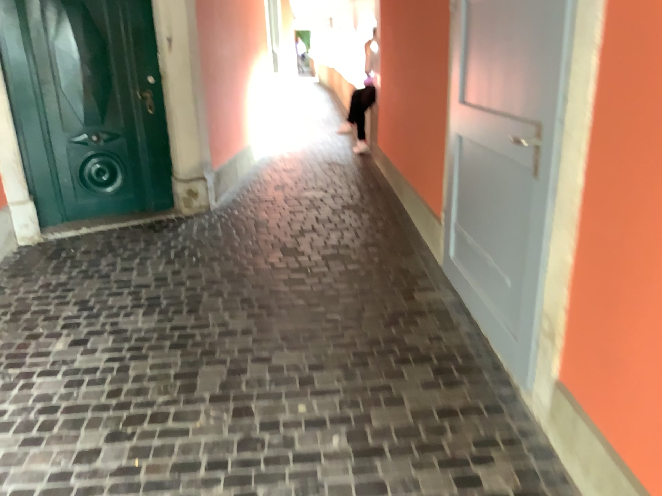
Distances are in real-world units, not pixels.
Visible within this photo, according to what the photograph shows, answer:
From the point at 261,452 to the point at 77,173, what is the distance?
10.6 feet

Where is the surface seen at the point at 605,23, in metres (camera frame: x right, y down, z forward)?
(0.79, -0.64, 1.57)

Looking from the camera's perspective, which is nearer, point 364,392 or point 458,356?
point 364,392

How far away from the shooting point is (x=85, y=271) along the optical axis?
3.65m

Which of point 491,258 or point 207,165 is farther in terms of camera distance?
point 207,165

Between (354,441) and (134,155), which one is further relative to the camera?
(134,155)

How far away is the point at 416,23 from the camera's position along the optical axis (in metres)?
4.16

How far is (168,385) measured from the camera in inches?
95.7

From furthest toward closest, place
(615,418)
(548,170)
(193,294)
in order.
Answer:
(193,294) → (548,170) → (615,418)

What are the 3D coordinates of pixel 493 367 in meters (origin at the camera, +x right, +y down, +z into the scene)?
(0.76, 0.54, 2.50)

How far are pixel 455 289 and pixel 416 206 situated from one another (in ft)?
4.00

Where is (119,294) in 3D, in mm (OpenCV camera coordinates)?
(-1234, 277, 3309)

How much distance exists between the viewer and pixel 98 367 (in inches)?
101

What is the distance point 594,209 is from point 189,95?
350 cm

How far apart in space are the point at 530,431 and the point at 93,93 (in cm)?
385

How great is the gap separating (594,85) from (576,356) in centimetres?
87

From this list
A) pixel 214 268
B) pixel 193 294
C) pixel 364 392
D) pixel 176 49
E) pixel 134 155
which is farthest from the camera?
pixel 134 155

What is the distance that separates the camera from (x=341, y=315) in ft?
9.86

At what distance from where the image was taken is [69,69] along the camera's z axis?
13.6ft

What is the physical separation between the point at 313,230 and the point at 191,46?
5.63 ft

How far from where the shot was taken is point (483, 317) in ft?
8.94

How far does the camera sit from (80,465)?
1980mm

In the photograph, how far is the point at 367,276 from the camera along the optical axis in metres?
3.48
